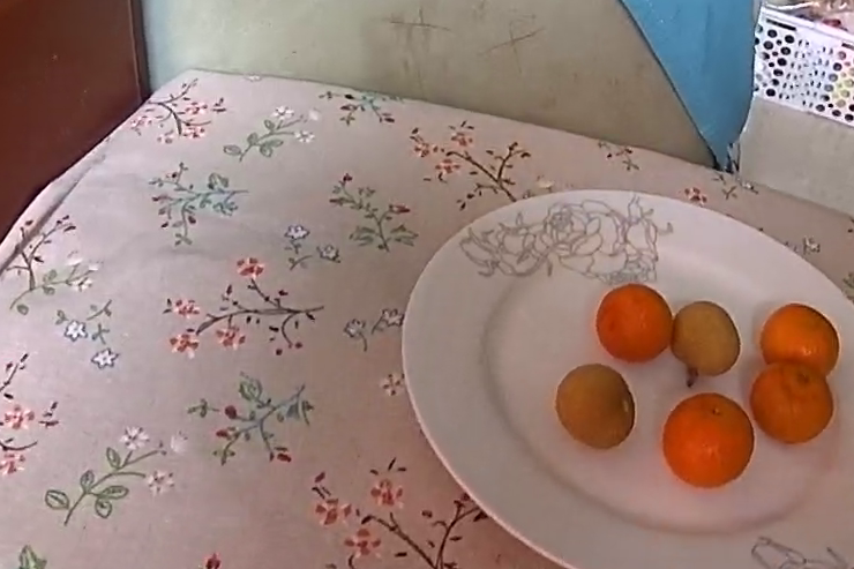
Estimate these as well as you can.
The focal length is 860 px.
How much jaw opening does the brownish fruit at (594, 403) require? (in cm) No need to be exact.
3 cm
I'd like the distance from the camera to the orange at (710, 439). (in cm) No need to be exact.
27 cm
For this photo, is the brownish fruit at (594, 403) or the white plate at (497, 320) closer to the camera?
The brownish fruit
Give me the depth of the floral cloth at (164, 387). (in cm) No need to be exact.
31 cm
